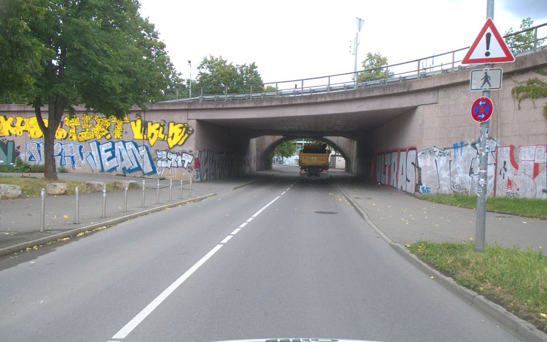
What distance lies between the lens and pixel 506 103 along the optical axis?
1921 centimetres

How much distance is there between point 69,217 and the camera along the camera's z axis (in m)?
12.5

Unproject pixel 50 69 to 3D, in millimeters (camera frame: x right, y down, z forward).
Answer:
(-10470, -4334, 21210)

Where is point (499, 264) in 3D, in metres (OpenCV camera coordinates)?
(3.11, 1.28, 6.47)

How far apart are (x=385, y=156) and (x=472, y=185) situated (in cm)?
1392

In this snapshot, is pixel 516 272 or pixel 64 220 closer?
pixel 516 272

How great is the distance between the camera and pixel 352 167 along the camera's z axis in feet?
224

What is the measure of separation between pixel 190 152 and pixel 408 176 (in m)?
16.2

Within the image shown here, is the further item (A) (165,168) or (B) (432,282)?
(A) (165,168)

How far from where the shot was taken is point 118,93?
19.6m

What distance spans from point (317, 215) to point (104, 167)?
2564 centimetres

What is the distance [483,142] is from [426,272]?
48.8 feet

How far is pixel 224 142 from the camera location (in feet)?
146

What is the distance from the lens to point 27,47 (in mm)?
14190

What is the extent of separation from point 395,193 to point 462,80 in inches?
272

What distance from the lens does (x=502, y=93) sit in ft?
63.5

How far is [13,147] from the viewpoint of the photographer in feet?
122

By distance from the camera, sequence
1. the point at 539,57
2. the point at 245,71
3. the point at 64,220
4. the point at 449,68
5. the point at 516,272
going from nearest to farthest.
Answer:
the point at 516,272 → the point at 64,220 → the point at 539,57 → the point at 449,68 → the point at 245,71

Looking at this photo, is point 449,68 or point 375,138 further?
point 375,138

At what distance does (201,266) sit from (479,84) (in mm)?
17377

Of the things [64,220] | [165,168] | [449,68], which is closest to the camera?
[64,220]

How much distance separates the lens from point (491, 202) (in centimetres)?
1737

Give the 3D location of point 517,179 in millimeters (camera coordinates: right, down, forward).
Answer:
(9724, 426, 18642)
